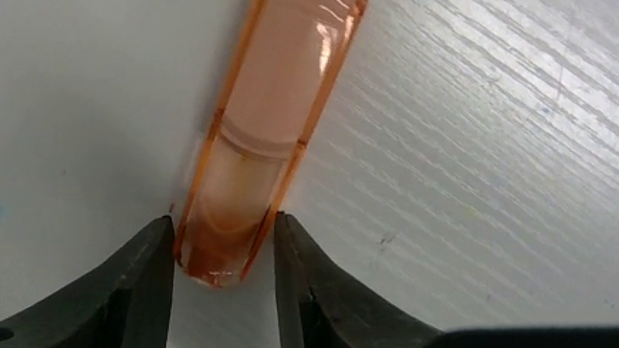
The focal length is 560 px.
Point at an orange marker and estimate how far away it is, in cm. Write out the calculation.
Pixel: (307, 7)
Endpoints: (238, 39), (334, 79)
Size in the image = √((334 - 238)² + (79 - 39)²) = 104 px
Actual size ≈ 2.6 cm
Distance = focal length · actual size / size in the image = 560 · 2.6 / 104 = 14.0 cm
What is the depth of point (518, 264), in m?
0.150
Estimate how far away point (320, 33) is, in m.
0.133
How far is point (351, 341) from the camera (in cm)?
7.0
